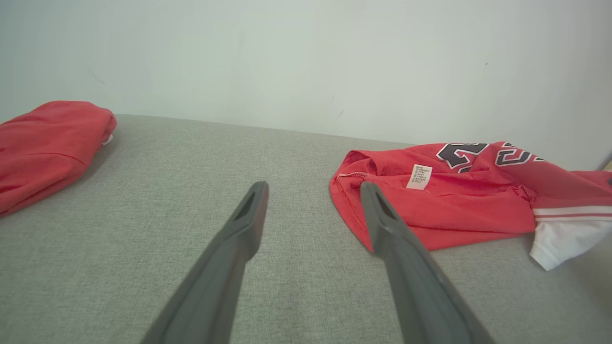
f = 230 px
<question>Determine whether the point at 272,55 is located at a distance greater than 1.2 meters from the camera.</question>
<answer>Nope</answer>
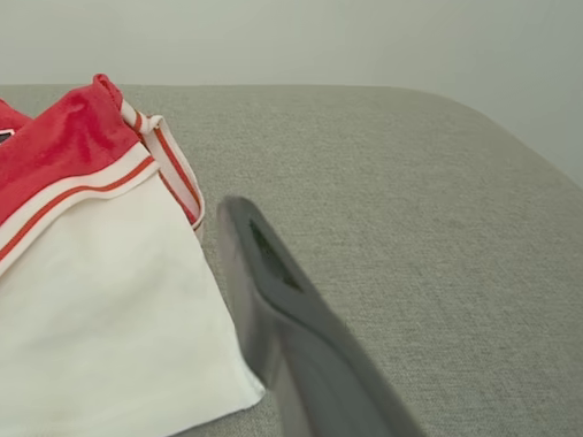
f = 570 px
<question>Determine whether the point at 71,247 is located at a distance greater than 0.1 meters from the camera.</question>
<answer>Yep</answer>
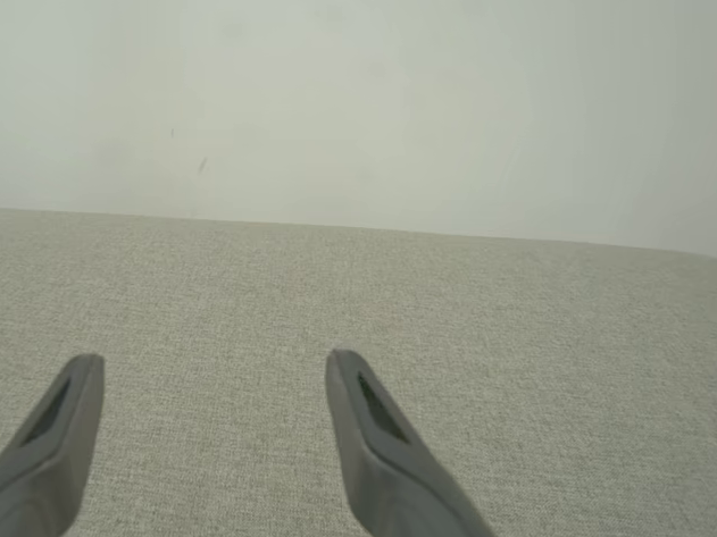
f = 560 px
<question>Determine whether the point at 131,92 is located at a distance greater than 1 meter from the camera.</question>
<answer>Nope</answer>
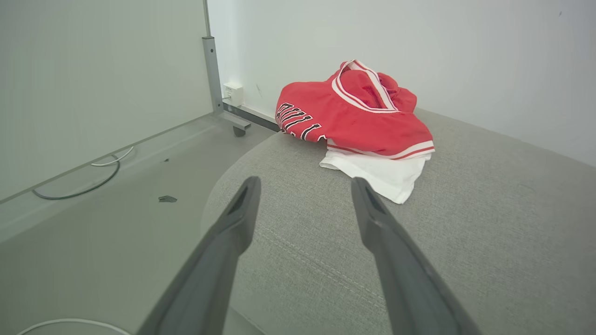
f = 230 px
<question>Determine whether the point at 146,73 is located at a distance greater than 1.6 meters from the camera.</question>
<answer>Nope</answer>
